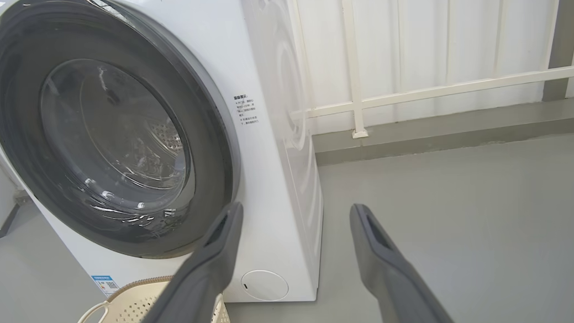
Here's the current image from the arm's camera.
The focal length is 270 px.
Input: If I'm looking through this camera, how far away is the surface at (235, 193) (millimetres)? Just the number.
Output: 457
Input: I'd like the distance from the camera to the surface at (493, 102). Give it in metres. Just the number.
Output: 1.165
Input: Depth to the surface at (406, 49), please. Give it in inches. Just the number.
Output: 42.3
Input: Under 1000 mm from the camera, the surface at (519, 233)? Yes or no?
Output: yes
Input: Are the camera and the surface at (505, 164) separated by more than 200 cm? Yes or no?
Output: no
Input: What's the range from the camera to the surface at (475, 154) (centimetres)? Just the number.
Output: 105.3
